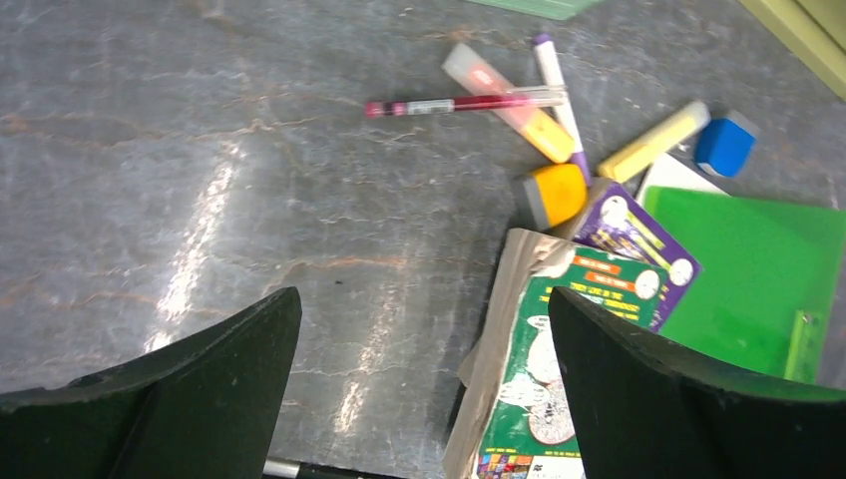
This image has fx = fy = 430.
Distance from the fingertips to the green book at (544, 398): twenty-one centimetres.
